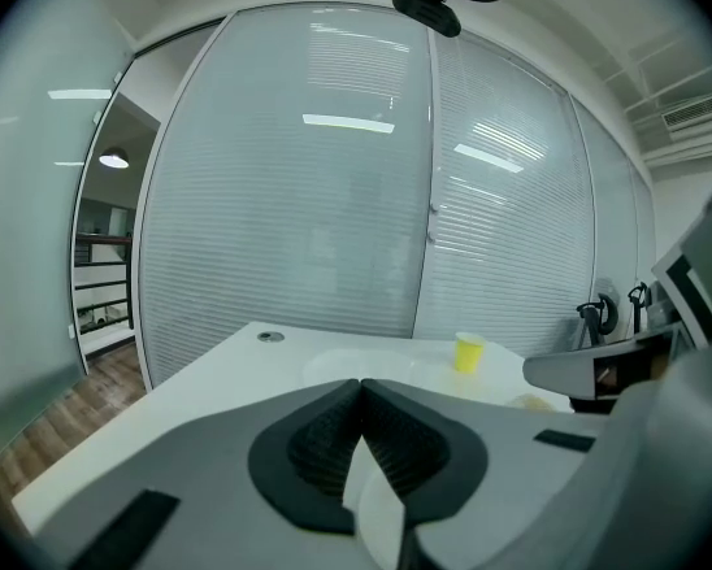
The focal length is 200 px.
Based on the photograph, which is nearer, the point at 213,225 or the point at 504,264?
the point at 213,225

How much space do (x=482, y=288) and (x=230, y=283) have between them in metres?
0.861

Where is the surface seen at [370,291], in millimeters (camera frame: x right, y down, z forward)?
(46, 20, 604)

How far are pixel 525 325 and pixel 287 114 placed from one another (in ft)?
4.003

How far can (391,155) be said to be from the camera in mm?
559

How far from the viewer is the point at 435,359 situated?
444mm

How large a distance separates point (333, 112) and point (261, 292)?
0.650 m

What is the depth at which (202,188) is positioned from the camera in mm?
532

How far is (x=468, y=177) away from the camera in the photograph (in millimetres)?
581

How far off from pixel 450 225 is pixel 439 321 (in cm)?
32.4

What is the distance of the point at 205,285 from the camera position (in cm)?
57.0

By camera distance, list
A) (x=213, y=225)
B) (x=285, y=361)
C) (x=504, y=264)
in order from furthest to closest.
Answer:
(x=504, y=264) → (x=213, y=225) → (x=285, y=361)

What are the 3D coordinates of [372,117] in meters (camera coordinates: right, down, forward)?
(0.055, -0.568, 0.540)

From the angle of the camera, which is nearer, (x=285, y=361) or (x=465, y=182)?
(x=285, y=361)

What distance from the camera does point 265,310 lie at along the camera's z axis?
59.0 centimetres

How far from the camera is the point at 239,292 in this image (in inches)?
22.82

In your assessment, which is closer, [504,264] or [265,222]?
[265,222]

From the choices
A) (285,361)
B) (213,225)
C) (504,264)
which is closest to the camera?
(285,361)

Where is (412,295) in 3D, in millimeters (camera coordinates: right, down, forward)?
(181, 34, 614)

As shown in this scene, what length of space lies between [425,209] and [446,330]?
0.413 m

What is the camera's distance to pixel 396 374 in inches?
13.88

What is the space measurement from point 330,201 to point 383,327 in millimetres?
429

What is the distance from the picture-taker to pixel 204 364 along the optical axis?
0.279m
